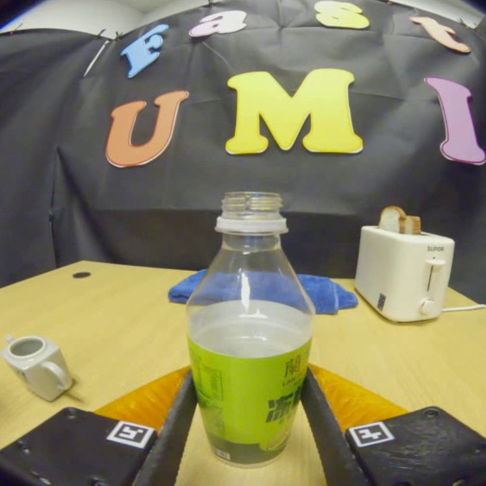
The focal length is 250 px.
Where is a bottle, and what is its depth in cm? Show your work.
Location: (248, 305)
Edge pixels: (187, 329), (312, 329)
Span in the image = 312 − 187 = 125 px
Physical span ≈ 5.6 cm
Distance from the camera = focal length × physical span ÷ span in the image = 250 × 5.6 ÷ 125 = 11.2 cm
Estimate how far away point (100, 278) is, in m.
0.586
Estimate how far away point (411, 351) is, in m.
0.278
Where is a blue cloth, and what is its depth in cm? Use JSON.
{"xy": [329, 298], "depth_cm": 44.7}
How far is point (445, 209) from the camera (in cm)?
49.6
